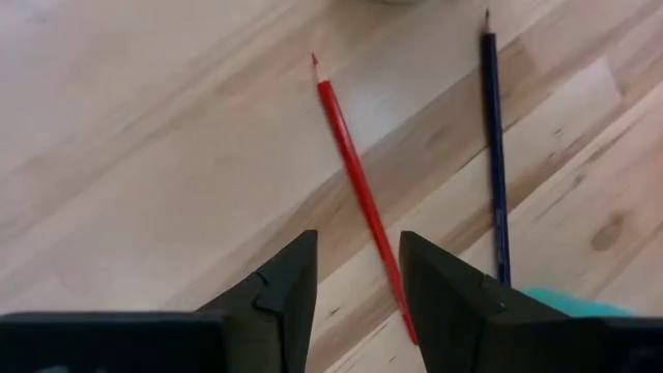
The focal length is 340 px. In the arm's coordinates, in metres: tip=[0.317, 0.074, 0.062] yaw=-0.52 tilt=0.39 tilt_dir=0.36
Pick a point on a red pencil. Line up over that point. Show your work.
Red pencil: at (362, 192)
Where the gripper would land: (318, 218)
Gap right in the picture ≈ 0.024 m
Gap up in the picture ≈ 0.014 m
Picture right, in the arm's axes = (cos(yaw), sin(yaw)) = (cos(-0.52), sin(-0.52)) = (0.868, -0.497)
Picture up, in the arm's axes = (-sin(yaw), cos(yaw)) = (0.497, 0.868)
Move = gap right * picture right + gap up * picture up = 0.024 * (0.868, -0.497) + 0.014 * (0.497, 0.868) = (0.028, 0.000) m
New position = tip + move = (0.317, 0.074) + (0.028, 0.000) = (0.345, 0.074) m
Length of the move = sqrt(0.028^2 + 0.000^2) = 0.028 m
Lined up before the move (within 0.02 m)? 0.028 >= 0.02, so no
